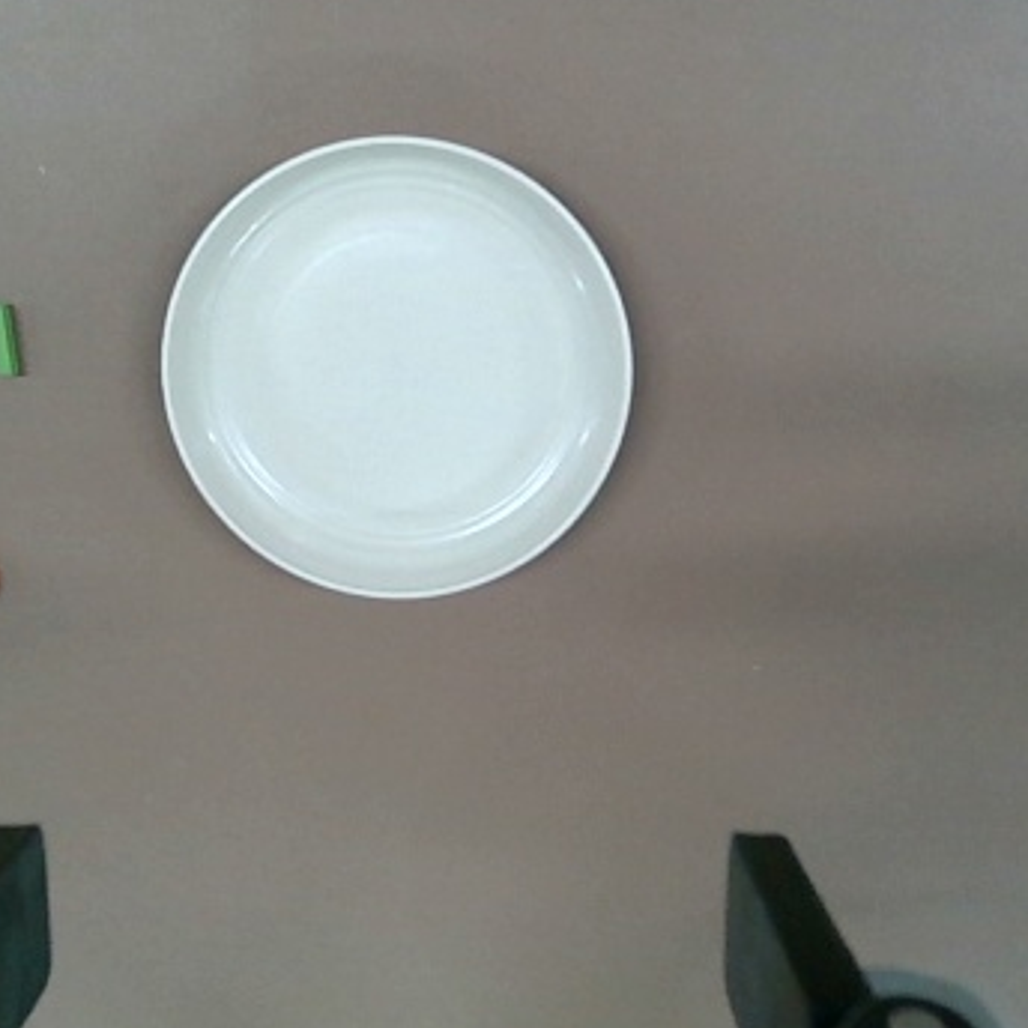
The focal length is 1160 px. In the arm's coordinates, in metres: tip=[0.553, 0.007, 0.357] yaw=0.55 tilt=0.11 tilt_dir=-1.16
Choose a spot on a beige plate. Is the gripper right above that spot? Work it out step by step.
Beige plate: at (398, 366)
Where the gripper would land: (452, 394)
Offset right in the image ≈ -0.024 m
Offset up in the image ≈ 0.013 m
Image right, in the arm's axes = (cos(yaw), sin(yaw)) = (cos(0.55), sin(0.55)) = (0.853, 0.523)
Image up, in the arm's axes = (-sin(yaw), cos(yaw)) = (-0.523, 0.853)
Move = offset right · image right + offset up · image up = -0.024 · (0.853, 0.523) + 0.013 · (-0.523, 0.853) = (-0.027, -0.001) m
Goal = tip + move = (0.553, 0.007) + (-0.027, -0.001) = (0.526, 0.006) m
Length of the move = √((-0.027)² + (-0.001)²) = 0.027 m
Lined up (within 0.02 m)? 0.027 ≥ 0.02, so no
